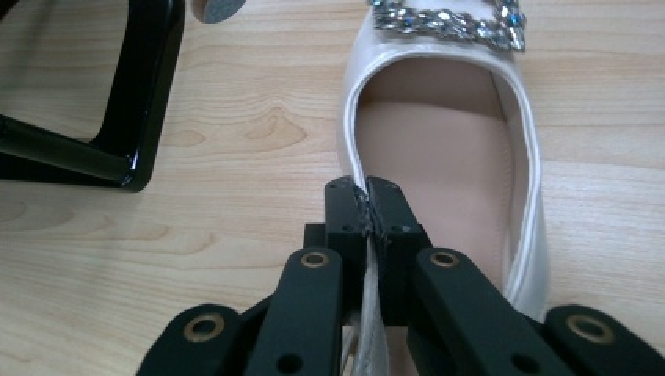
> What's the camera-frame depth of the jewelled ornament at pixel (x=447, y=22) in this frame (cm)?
12.3 cm.
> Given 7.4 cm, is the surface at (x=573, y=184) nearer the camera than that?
no
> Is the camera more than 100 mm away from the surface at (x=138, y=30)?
yes
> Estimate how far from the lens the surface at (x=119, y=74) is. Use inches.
8.9 in.
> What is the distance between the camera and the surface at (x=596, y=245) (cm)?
I'd estimate 13.5 cm.
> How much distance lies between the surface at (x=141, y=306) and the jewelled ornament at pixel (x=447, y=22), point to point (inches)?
Straight line: 8.4 in.
